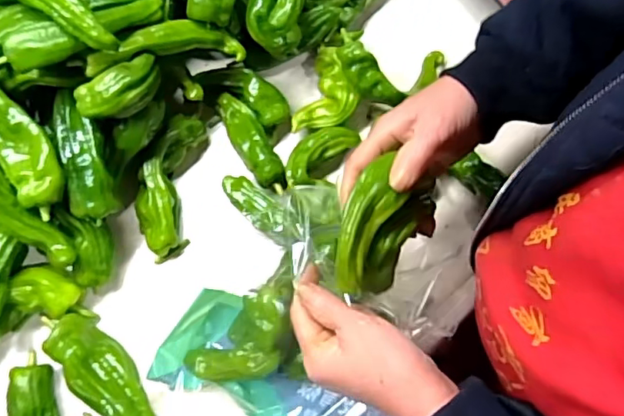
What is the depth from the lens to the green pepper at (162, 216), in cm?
53.6
